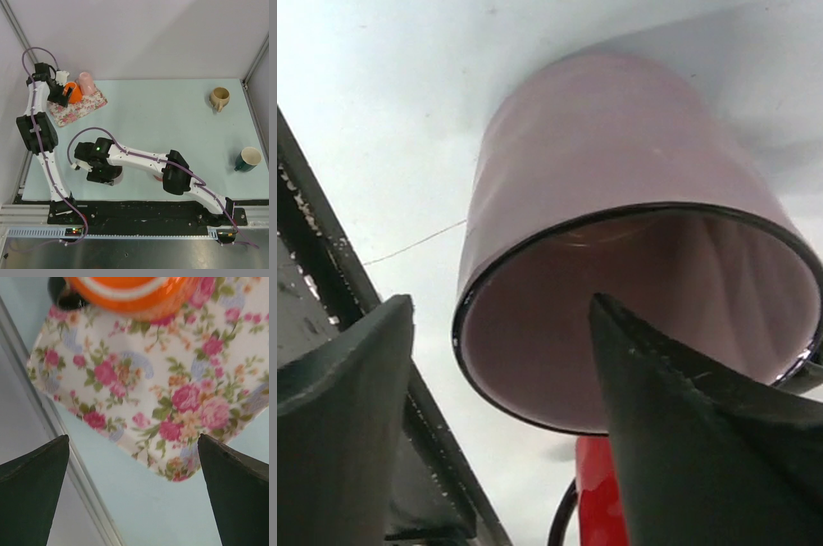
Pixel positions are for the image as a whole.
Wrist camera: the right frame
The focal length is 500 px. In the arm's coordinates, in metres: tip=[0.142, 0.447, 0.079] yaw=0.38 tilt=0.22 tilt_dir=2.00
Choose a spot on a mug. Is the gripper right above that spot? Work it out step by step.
Mug: at (601, 173)
Going straight down, the gripper lands at: (500, 298)
Error right in the image ≈ 0.022 m
Error up in the image ≈ 0.053 m
Image right, in the arm's axes = (cos(yaw), sin(yaw)) = (cos(0.38), sin(0.38)) = (0.929, 0.371)
Image up, in the arm's axes = (-sin(yaw), cos(yaw)) = (-0.371, 0.929)
Move = error right × image right + error up × image up = 0.022 × (0.929, 0.371) + 0.053 × (-0.371, 0.929) = (0.001, 0.057) m
Goal = tip + move = (0.142, 0.447) + (0.001, 0.057) = (0.143, 0.504) m
Distance to move = √(0.001² + 0.057²) = 0.057 m
Lined up (within 0.02 m)? 0.057 ≥ 0.02, so no
